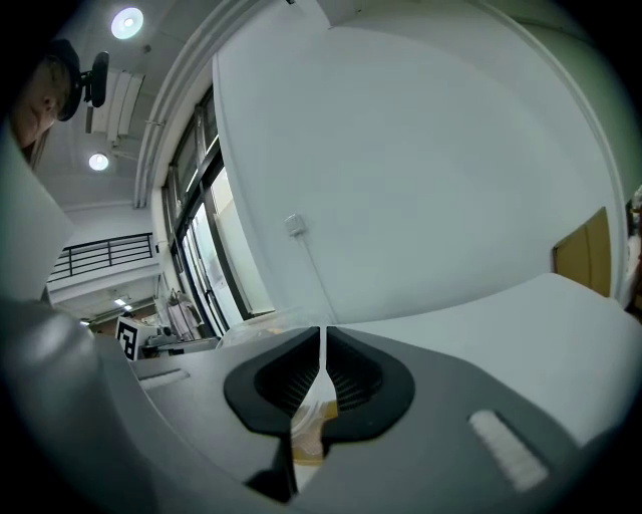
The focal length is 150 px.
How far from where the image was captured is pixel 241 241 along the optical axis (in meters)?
1.449

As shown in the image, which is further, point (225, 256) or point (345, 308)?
point (225, 256)

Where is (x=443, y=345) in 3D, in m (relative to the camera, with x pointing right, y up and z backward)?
(0.291, -0.221, -0.270)

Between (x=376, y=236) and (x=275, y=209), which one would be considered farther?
(x=275, y=209)

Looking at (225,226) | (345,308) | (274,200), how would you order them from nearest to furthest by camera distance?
(345,308) → (274,200) → (225,226)

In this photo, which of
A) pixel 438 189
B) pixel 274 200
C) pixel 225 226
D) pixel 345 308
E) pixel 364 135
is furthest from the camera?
pixel 225 226

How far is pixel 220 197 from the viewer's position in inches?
61.68

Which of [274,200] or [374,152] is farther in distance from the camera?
[274,200]

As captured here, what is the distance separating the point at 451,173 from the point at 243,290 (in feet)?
6.378

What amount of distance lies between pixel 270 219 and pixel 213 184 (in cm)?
157.0

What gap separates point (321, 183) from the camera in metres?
0.634

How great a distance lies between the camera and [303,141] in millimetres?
630

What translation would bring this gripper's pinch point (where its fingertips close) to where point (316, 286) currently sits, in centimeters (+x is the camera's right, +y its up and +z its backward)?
(-2.1, -11.0, -62.9)

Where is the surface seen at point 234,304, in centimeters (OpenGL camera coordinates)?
(-109.4, -63.6, -167.6)

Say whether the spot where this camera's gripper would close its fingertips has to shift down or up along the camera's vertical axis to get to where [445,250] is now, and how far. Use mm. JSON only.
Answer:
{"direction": "up", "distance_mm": 64}

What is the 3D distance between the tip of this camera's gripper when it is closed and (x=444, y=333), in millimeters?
409

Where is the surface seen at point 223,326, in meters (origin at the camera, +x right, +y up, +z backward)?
(-1.465, -1.085, -1.879)

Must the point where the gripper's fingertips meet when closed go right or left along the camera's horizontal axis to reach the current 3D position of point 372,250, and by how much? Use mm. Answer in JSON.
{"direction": "right", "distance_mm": 210}

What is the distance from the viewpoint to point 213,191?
1634 mm

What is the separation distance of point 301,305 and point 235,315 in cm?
146.7

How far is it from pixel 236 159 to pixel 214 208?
108.7cm

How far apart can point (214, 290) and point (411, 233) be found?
2430mm

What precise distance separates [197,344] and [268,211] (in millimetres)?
732

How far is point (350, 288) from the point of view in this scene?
0.660 metres

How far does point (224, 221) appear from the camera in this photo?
156.1 cm

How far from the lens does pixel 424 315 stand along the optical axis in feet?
1.343

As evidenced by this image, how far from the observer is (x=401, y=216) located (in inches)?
20.44
